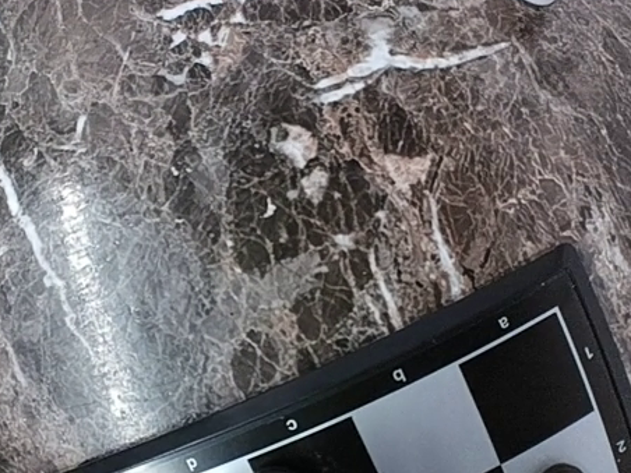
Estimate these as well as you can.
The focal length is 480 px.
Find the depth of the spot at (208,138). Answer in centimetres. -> The depth is 15.5 centimetres.
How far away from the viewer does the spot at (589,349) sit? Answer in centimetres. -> 11.7 centimetres, roughly.
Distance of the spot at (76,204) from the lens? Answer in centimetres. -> It's about 15.6 centimetres away.
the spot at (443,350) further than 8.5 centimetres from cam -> Yes.
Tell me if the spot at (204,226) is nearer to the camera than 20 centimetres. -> Yes.
